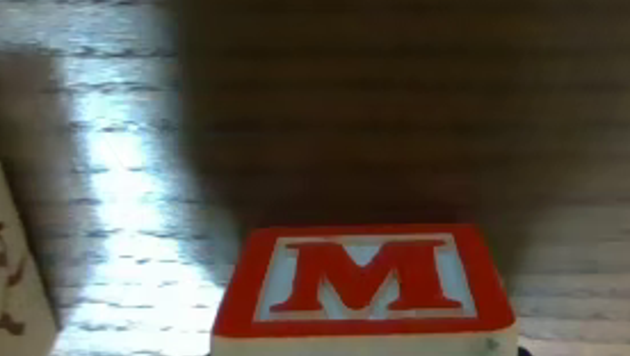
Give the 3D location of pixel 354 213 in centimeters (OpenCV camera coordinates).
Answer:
(0.5, 0.5, 9.7)

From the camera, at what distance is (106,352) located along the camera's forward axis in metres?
0.109

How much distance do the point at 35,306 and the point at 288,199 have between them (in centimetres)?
3.6

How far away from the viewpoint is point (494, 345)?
0.072 m

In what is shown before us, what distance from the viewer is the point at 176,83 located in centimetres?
9.0

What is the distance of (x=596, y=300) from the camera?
0.336ft

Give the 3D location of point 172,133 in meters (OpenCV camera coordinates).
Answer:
(-0.017, -0.006, 0.093)

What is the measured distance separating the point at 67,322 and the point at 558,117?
7.2 cm

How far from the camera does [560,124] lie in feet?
0.298

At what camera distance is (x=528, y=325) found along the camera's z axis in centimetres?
10.4

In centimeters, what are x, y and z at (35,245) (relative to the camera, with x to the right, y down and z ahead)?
(-3.7, 0.9, 10.1)

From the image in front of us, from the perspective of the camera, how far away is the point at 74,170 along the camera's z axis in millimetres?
95

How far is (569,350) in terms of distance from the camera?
0.350ft

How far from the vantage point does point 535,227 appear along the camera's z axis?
9.7cm

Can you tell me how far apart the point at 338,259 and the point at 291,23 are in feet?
0.092

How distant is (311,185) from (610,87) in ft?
0.129
